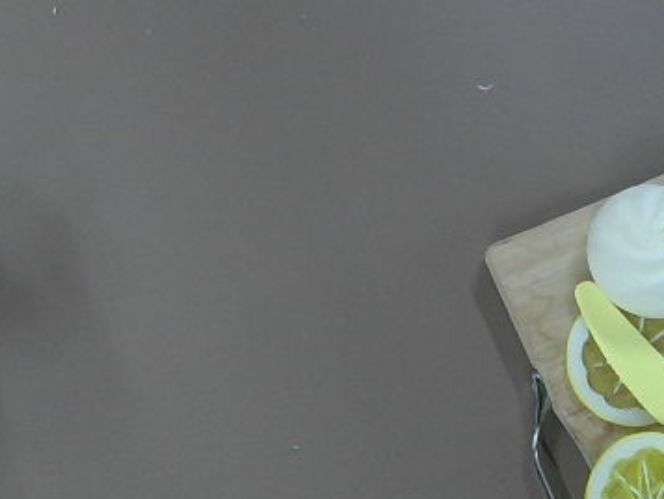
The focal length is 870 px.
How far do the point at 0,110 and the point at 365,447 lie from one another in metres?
0.26

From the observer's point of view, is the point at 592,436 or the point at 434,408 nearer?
the point at 592,436

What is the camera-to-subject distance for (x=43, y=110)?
1.512ft

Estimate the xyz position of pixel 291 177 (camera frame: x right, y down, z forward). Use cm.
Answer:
(-2.0, -3.6, 43.8)

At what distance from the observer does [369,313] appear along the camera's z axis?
41.7 centimetres

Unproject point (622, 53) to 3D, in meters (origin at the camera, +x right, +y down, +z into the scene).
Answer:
(0.150, -0.102, 0.438)

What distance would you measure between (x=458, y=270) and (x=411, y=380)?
5.8 cm

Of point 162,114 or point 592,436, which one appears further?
point 162,114

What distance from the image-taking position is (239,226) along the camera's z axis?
43.5 centimetres

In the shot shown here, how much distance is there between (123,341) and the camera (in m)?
0.43

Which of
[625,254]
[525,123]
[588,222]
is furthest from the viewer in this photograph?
[525,123]

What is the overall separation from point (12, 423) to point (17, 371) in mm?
24

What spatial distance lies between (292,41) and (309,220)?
0.10 m

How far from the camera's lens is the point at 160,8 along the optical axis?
46.9 cm

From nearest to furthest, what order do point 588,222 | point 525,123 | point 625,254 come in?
point 625,254 → point 588,222 → point 525,123

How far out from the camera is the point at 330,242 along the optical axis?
0.43 metres

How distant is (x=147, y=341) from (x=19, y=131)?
13.3 centimetres

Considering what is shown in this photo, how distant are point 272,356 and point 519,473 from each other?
12.7cm

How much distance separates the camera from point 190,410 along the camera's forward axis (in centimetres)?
41.4

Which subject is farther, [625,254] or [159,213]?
[159,213]

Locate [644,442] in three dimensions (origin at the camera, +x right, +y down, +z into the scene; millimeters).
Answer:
(132, 81, 358)

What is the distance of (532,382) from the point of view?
0.40 metres

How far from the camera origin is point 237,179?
44.1 cm
